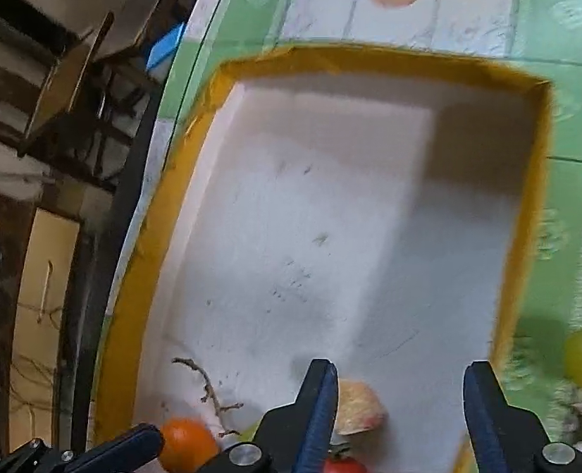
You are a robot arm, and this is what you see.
Depth estimate for pixel [526, 261], please. In cm, please.
12.7 cm, roughly.
Out of pixel [118, 18] and pixel [382, 247], which is closer in?
Looks like pixel [382, 247].
Looking at this photo, what's the depth of pixel [292, 428]? In cm, please.
Depth: 8.7 cm.
Determine whether pixel [560, 235] or pixel [394, 182] is closer to the camera.
Pixel [560, 235], by the look of it.
Give the depth of pixel [459, 121] relative to the camera. In cm, please.
Looks like 19.2 cm.
